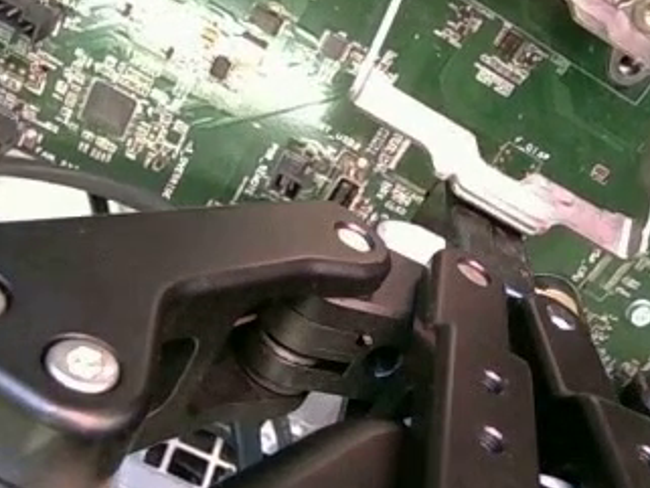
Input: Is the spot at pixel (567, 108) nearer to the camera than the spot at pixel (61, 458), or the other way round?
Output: spot at pixel (61, 458)
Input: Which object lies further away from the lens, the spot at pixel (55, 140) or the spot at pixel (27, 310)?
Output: spot at pixel (55, 140)
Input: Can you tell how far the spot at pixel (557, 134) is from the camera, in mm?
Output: 192
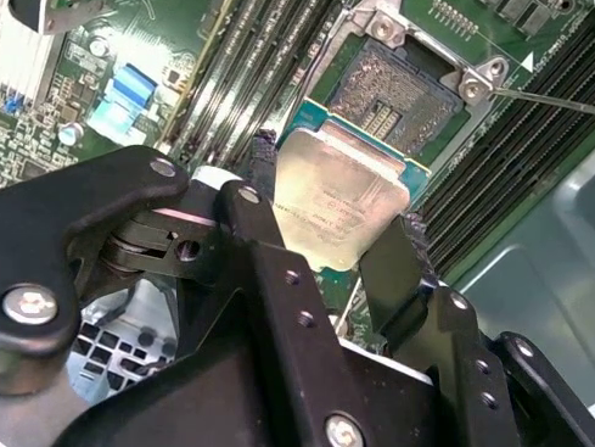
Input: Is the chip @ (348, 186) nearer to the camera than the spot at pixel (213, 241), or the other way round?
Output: spot at pixel (213, 241)
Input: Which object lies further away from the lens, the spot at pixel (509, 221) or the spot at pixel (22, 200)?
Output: spot at pixel (509, 221)
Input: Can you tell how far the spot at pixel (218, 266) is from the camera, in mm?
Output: 107
